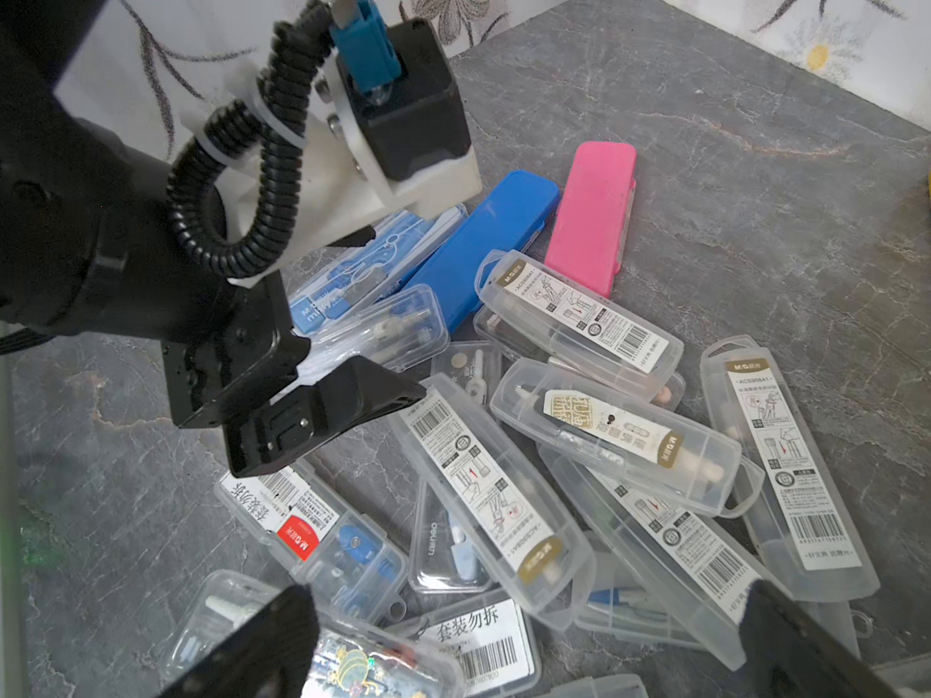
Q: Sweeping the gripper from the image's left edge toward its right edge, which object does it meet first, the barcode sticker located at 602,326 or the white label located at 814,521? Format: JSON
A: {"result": "the barcode sticker"}
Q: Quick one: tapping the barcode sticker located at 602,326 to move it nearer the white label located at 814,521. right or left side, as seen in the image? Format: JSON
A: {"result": "left"}
